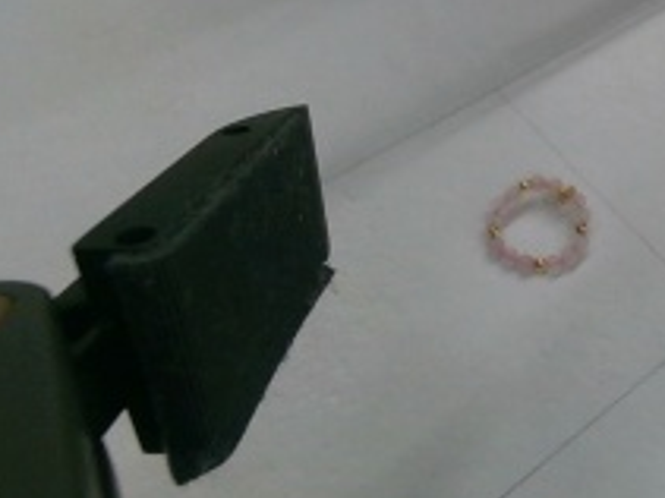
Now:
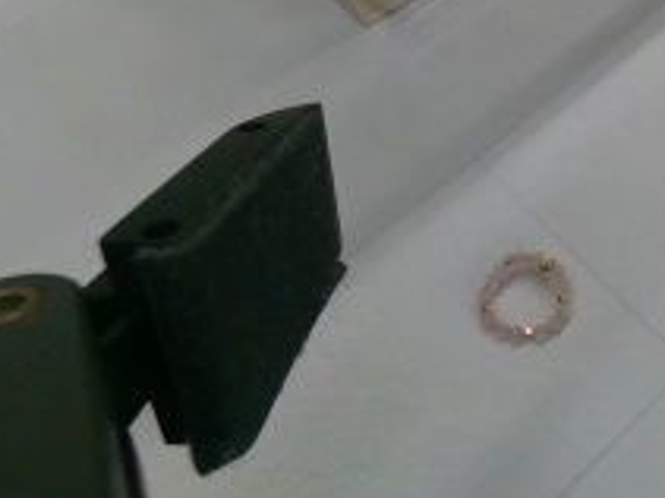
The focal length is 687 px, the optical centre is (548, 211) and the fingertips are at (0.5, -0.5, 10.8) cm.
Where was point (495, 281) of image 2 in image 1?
[506, 206]
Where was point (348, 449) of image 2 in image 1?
[319, 370]
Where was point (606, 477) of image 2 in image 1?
[620, 428]
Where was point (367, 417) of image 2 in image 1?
[345, 338]
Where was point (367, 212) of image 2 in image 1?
[372, 128]
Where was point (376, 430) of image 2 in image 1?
[354, 352]
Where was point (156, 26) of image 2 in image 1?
out of view
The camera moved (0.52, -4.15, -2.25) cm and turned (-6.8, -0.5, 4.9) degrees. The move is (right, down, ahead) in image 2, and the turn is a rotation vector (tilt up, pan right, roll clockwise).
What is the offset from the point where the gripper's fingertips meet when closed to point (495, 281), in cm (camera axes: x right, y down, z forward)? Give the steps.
Match in image 1: (506, 206)
Lens distortion: small
Corrected for the turn = (506, 206) rotated by (6.8, 0.5, -4.9) degrees = (508, 128)
Parallax in y = 128 − 281 = -153 px
Pixels from centre = 128 − 211 = -83 px
Depth = (focal length × move down − pixels from centre × move ahead) / parallax = (687 × (-4.15) − (-83) × (-2.25)) / (-153) = (-2851.05 − 186.75) / (-153) = -3037.8 / (-153) = 19.9 cm
Right of the camera = (x − centre x) × depth / focal length = (495 − 548) × 19.9 / 687 = -1.5 cm
Down from the camera = (y − centre y) × depth / focal length = (281 − 211) × 19.9 / 687 = 2.0 cm
From the fingertips = (right, down, depth) − fingertips = (-1.5, 2.0, 19.9) − (0.5, -0.5, 10.8) = (-2.0, 2.5, 9.1) cm
If I closed now, would that point be between the fingertips? no
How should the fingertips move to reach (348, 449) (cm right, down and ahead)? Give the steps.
Match in image 1: (319, 370)
Lens distortion: small
Corrected for the turn = (319, 370) rotated by (6.8, 0.5, -4.9) degrees = (341, 304)
Parallax in y = 304 − 449 = -145 px
Pixels from centre = 304 − 211 = 93 px
Depth = (focal length × move down − pixels from centre × move ahead) / parallax = (687 × (-4.15) − 93 × (-2.25)) / (-145) = (-2851.05 − (-209.25)) / (-145) = -2641.8 / (-145) = 18.2 cm
Right of the camera = (x − centre x) × depth / focal length = (348 − 548) × 18.2 / 687 = -5.3 cm
Down from the camera = (y − centre y) × depth / focal length = (449 − 211) × 18.2 / 687 = 6.3 cm
From the fingertips = (right, down, depth) − fingertips = (-5.3, 6.3, 18.2) − (0.5, -0.5, 10.8) = (-5.8, 6.8, 7.4) cm
If I closed now, would that point be between the fingertips? no
